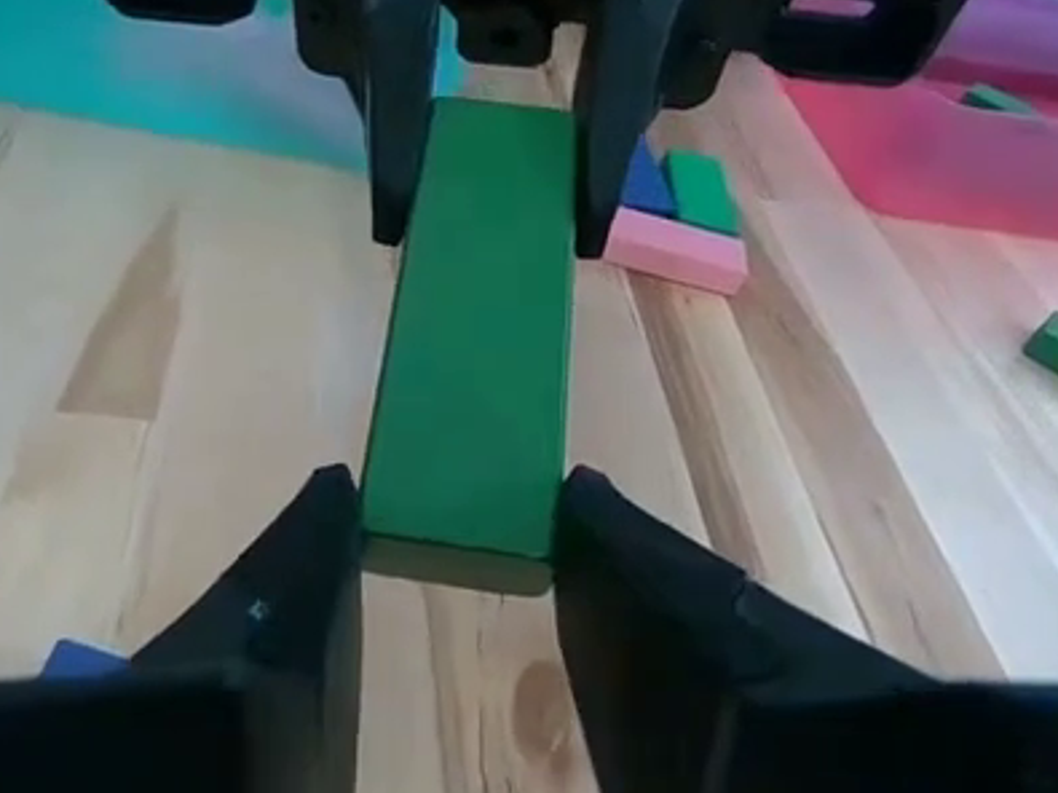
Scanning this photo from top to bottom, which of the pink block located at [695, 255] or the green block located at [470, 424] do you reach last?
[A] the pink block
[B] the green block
[B] the green block

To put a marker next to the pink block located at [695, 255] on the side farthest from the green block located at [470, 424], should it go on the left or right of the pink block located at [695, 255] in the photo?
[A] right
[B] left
[A] right

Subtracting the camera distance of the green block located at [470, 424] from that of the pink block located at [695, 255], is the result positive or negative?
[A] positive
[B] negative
[A] positive

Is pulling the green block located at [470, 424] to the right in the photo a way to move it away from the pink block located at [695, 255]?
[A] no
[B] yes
[A] no

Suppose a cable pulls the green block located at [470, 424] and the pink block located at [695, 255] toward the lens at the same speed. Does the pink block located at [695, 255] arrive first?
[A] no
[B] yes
[A] no

